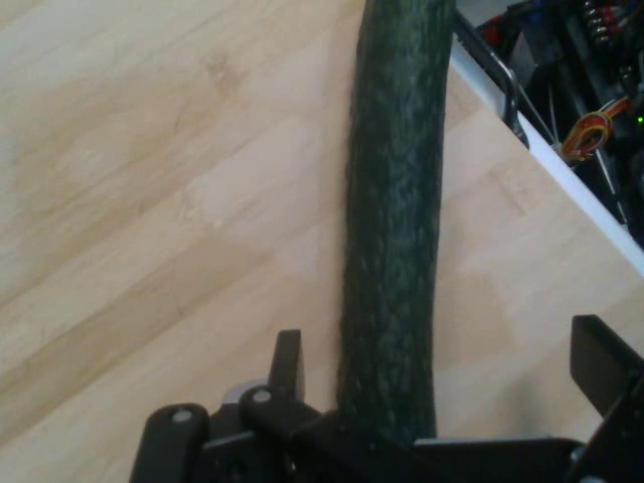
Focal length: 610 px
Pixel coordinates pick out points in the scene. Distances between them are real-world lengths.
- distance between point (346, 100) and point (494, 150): 66 mm.
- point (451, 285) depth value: 239 mm.
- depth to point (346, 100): 265 mm.
